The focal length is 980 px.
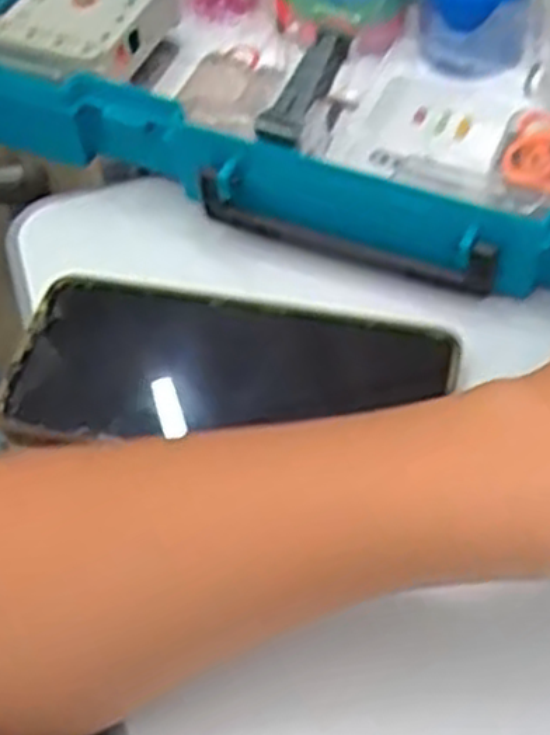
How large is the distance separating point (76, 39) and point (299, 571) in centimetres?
26.1

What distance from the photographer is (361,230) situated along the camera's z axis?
387 millimetres

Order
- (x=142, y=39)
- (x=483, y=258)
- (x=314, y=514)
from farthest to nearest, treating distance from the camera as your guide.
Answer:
(x=142, y=39)
(x=483, y=258)
(x=314, y=514)

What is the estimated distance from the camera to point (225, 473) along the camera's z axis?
0.265 meters

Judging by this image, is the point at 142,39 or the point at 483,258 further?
the point at 142,39

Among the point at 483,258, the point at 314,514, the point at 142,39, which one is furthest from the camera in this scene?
the point at 142,39

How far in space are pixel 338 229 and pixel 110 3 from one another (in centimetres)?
13.8

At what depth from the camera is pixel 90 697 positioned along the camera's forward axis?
26.9 centimetres

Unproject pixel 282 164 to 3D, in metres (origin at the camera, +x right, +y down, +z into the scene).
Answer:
(0.004, -0.075, 0.389)

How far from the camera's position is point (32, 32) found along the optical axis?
426mm

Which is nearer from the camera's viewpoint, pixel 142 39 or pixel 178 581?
pixel 178 581

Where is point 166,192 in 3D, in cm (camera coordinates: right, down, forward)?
(-4.4, -7.1, 43.1)

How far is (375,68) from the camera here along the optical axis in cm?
45.0

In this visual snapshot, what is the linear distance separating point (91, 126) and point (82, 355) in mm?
102

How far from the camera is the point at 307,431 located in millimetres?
266

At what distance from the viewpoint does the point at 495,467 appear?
0.232 meters

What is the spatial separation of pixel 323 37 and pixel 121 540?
0.246 m

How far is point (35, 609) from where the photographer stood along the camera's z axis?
25.8 cm

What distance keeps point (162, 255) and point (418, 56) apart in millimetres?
149

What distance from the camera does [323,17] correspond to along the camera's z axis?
0.419 meters

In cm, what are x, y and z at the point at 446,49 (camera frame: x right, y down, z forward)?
(7.9, -14.1, 46.2)

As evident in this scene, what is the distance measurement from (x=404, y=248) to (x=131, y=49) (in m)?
0.146

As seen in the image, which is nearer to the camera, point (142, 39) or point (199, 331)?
point (199, 331)
